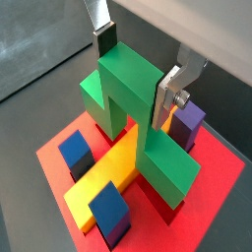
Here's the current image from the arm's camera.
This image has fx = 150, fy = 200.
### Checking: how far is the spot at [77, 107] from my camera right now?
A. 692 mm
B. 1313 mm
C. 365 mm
C

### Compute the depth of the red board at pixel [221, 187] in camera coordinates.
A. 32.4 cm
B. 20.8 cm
B

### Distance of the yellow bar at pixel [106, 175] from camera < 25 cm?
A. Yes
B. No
A

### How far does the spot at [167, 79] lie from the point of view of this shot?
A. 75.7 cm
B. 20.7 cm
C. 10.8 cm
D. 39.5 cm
C

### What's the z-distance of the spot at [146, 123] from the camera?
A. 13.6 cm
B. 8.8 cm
A

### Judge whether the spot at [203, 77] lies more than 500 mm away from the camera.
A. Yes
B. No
B

